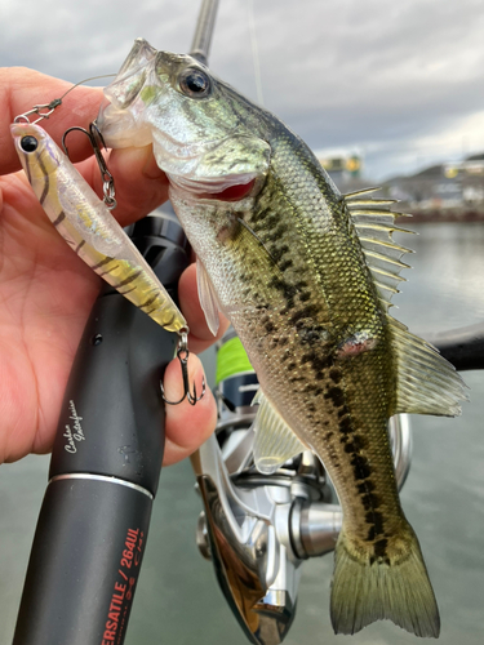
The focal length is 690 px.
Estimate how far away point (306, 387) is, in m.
0.17
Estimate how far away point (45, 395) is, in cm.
19.7
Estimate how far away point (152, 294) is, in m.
0.16
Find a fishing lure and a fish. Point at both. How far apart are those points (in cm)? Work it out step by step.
Fishing lure: at (96, 232), depth ≈ 15.3 cm
Fish: at (300, 312), depth ≈ 16.5 cm
Gap in the image plane ≈ 4.9 cm
Depth gap = 16.5 - 15.3 = 1.2 cm
Distance = sqrt(gap in the image plane^2 + depth gap^2) = sqrt(4.9^2 + 1.2^2) = 5.0 cm
